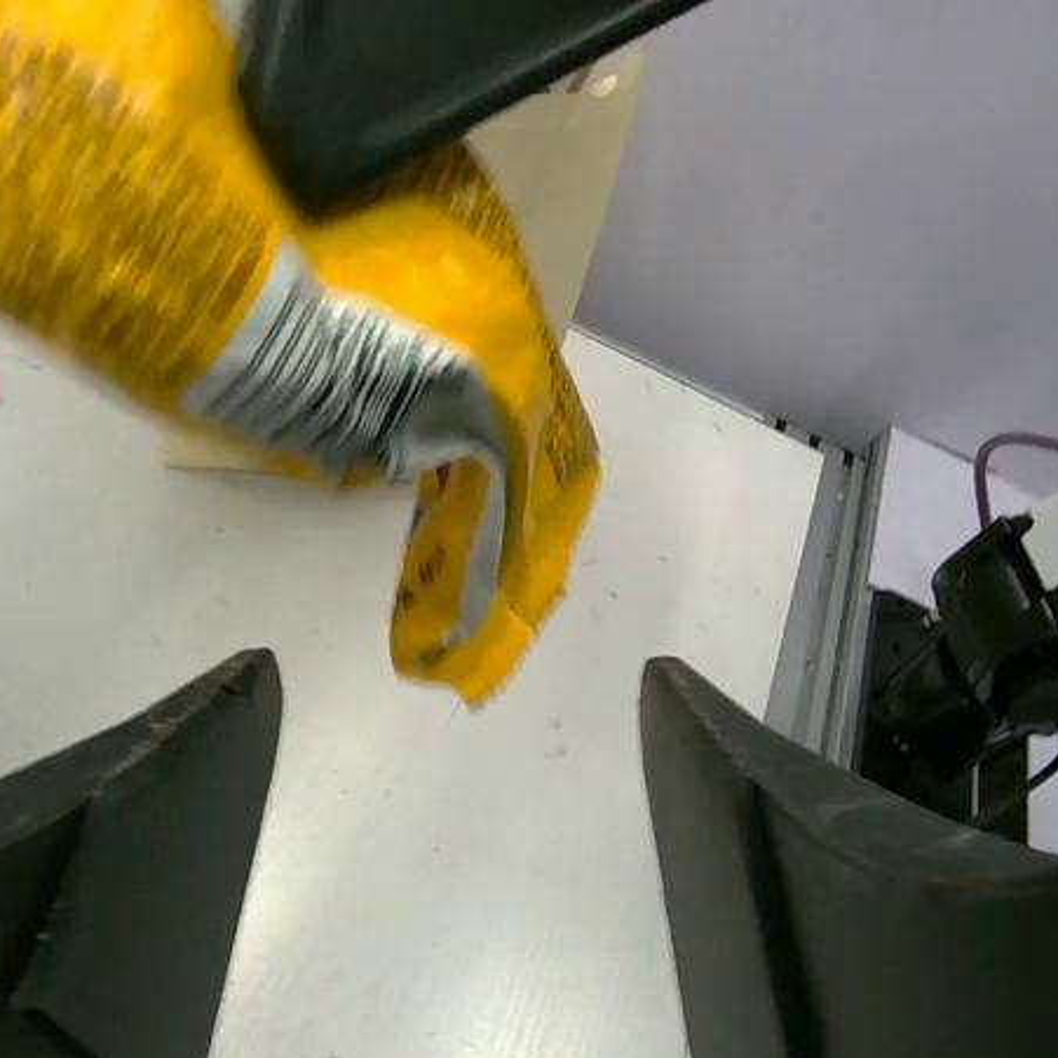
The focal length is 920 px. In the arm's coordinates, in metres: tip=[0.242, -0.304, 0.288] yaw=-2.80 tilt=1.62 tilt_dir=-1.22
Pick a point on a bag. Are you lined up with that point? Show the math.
Bag: at (50, 153)
Spot straight below the gripper: (455, 675)
Gap right in the image ≈ -0.054 m
Gap up in the image ≈ -0.011 m, after correcting for the viewing angle (in raw pixels, the point is above the landing spot)
Image right, in the arm's axes = (cos(yaw), sin(yaw)) = (cos(-2.80), sin(-2.80)) = (-0.942, -0.335)
Image up, in the arm's axes = (-sin(yaw), cos(yaw)) = (0.335, -0.942)
Move = gap right × image right + gap up × image up = -0.054 × (-0.942, -0.335) + (-0.011) × (0.335, -0.942) = (0.047, 0.028) m
New position = tip + move = (0.242, -0.304) + (0.047, 0.028) = (0.289, -0.276) m
Length of the move = √(0.047² + 0.028²) = 0.055 m
Lined up (within 0.02 m)? 0.055 ≥ 0.02, so no
